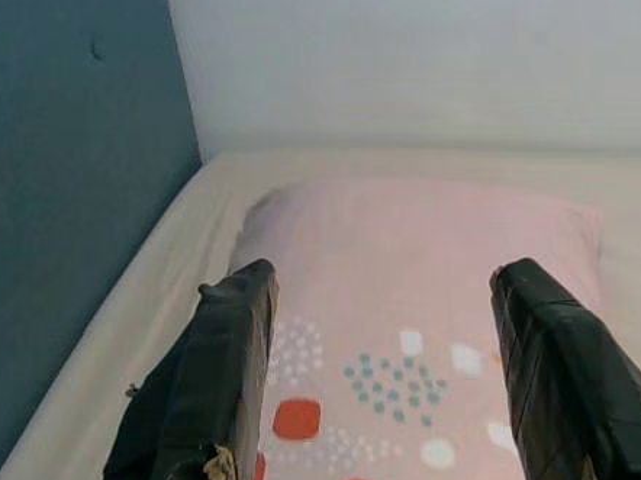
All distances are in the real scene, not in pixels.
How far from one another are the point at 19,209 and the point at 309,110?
0.481 m

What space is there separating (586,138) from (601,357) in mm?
895

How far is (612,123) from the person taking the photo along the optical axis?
860 mm

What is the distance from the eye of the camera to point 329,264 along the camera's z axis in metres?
0.477

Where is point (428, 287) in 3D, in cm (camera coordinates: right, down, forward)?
(8.1, 3.5, 44.5)

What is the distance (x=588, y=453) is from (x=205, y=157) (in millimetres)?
956

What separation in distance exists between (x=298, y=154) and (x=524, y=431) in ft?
2.840

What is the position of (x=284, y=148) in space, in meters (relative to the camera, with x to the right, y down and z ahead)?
(-0.058, -0.149, 0.958)

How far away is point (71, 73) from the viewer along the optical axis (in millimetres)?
626

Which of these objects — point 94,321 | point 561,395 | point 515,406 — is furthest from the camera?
point 94,321

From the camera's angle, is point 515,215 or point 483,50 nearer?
point 515,215

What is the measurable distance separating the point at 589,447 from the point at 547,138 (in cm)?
89.3

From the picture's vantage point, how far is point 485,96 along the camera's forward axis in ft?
2.836

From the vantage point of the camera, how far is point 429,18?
2.677 ft

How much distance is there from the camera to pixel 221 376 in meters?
0.072

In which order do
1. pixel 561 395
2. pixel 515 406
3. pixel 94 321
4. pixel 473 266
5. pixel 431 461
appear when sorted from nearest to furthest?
pixel 561 395
pixel 515 406
pixel 431 461
pixel 473 266
pixel 94 321

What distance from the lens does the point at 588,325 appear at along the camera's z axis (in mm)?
79

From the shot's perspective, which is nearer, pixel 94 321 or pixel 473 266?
pixel 473 266

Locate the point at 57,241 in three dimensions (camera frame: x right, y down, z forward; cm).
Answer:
(-27.6, 0.1, 62.4)

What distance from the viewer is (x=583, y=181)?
0.822 m

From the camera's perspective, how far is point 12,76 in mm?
542

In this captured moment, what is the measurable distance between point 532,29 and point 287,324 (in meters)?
0.604

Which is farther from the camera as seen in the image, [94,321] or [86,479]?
[94,321]
